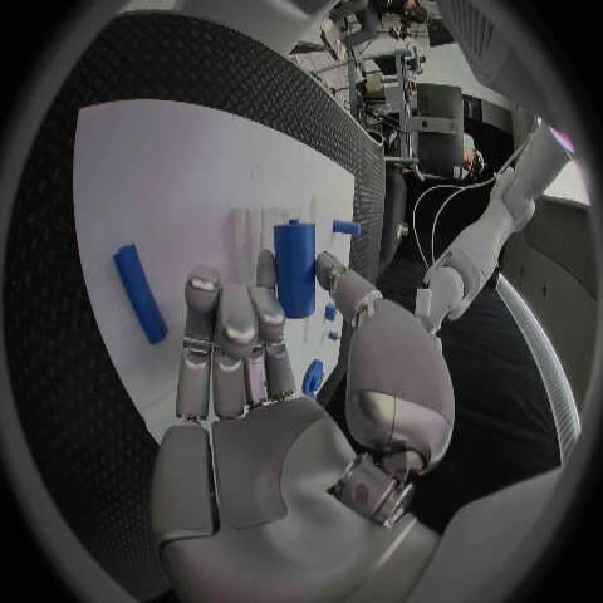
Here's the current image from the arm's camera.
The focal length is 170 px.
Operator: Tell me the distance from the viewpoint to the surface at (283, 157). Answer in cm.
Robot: roughly 15.0 centimetres
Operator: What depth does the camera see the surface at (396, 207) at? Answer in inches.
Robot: roughly 48.1 inches
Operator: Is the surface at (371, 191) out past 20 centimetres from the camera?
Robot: yep
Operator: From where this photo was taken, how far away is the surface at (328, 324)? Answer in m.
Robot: roughly 0.328 metres
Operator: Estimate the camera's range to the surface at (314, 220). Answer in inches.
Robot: roughly 8.4 inches
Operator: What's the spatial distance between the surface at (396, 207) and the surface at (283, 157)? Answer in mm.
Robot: roughly 1468 millimetres
